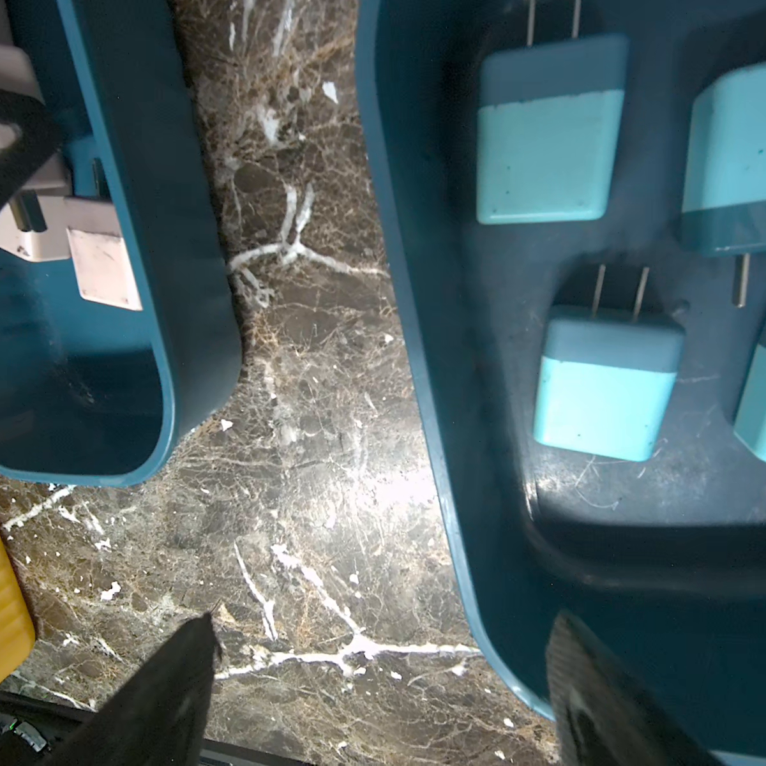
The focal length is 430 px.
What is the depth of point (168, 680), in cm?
7.5
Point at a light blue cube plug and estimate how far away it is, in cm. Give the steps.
Location: (552, 89)
Opposite edges: (478, 127), (618, 129)
Span in the image = sqrt((618 - 478)^2 + (129 - 127)^2) = 140 px
Real span: about 4.1 cm
Distance = focal length * real span / span in the image = 430 * 4.1 / 140 = 12.6 cm
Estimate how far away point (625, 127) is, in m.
0.145
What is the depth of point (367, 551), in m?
0.243
